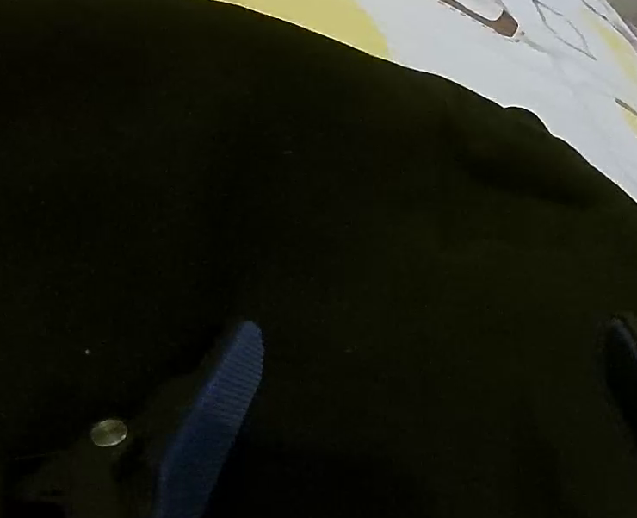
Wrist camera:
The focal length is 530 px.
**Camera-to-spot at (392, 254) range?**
I'd estimate 17.9 centimeters.

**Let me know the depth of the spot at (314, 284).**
It's about 15.7 centimeters away.

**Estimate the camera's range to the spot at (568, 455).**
Around 16.2 centimeters.

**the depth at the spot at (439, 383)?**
Roughly 16.0 centimeters.

